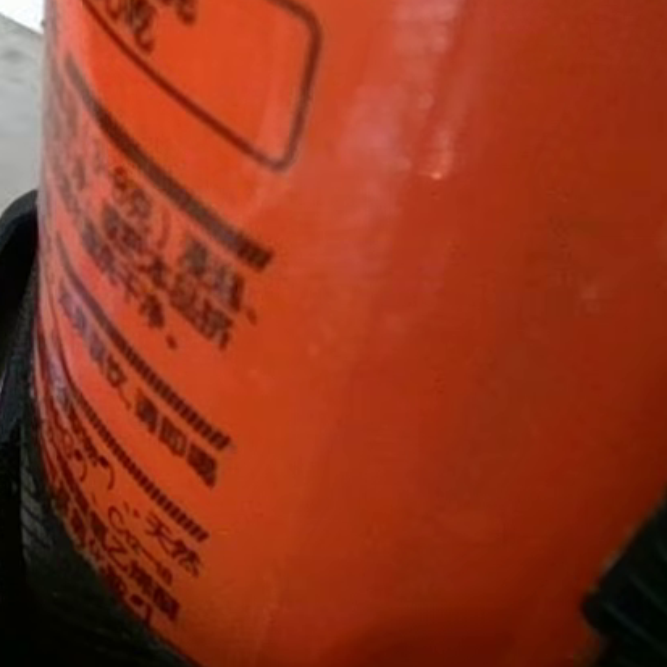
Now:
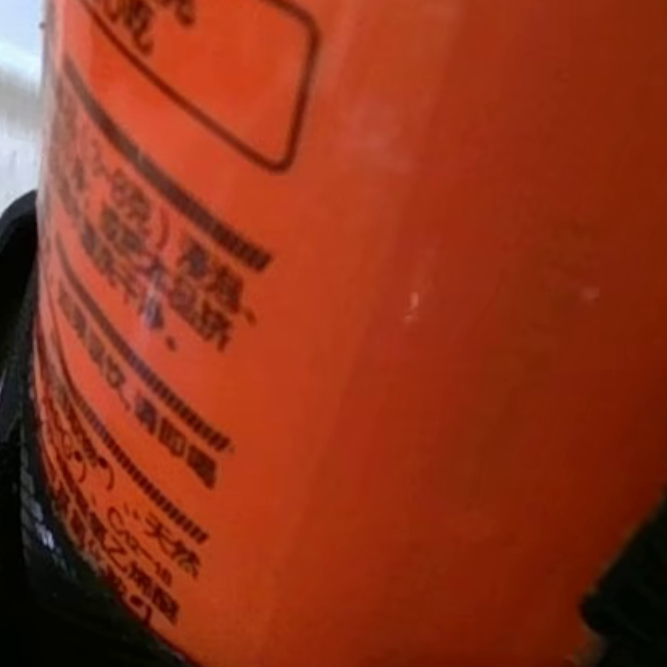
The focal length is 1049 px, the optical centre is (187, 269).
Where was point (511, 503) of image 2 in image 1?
on the gripper
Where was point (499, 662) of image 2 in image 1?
on the gripper
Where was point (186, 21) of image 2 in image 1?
on the gripper
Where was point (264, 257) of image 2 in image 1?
on the gripper
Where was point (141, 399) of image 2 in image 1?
on the gripper
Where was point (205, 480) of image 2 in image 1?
on the gripper
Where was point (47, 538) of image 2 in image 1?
on the gripper
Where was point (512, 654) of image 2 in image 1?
on the gripper
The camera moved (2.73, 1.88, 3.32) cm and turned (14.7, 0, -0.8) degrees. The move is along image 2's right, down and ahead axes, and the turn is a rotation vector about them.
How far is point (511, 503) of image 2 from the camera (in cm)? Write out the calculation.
In image 1: it moves with the camera, so can't triangulate
Estimated depth ≈ 5.7 cm
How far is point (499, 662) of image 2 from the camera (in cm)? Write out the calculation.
In image 1: it moves with the camera, so can't triangulate
Estimated depth ≈ 6.5 cm
